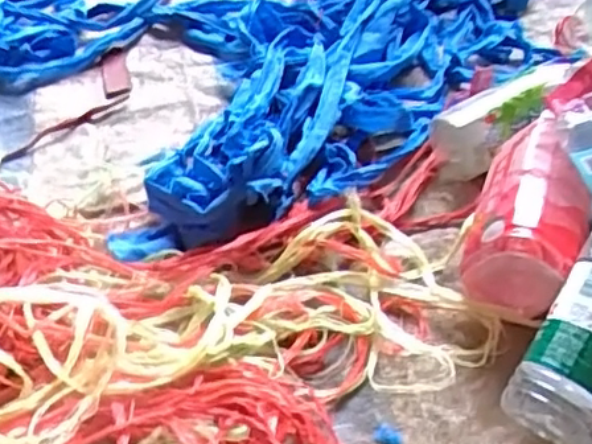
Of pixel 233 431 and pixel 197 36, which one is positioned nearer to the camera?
pixel 233 431

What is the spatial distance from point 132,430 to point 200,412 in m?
0.050

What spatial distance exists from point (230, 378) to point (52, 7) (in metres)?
0.696

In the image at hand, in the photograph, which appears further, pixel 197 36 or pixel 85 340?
pixel 197 36

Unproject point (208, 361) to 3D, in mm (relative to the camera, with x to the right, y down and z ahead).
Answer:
(-69, 109, 597)

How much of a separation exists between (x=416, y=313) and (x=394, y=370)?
5.7cm

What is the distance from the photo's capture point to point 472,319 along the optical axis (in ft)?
2.188

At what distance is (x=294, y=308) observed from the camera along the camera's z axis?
0.665 metres

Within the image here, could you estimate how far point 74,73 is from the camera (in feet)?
3.139

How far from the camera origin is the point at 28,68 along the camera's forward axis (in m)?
0.952

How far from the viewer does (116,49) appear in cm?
101.2

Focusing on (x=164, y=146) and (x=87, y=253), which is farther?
(x=164, y=146)

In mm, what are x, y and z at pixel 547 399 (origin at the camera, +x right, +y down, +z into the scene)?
(182, 128, 551)

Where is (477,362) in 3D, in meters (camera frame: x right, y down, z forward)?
(0.154, 0.119, 0.646)

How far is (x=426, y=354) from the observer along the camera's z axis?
25.75 inches

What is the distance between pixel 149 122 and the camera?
90.2cm

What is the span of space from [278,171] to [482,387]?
0.278 meters

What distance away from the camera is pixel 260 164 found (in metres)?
0.719

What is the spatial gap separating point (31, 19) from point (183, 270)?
539mm

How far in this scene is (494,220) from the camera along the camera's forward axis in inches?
25.84

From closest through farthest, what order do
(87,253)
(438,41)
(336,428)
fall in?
(336,428)
(87,253)
(438,41)

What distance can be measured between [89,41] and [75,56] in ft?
0.144

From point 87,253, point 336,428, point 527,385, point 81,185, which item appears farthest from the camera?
point 81,185
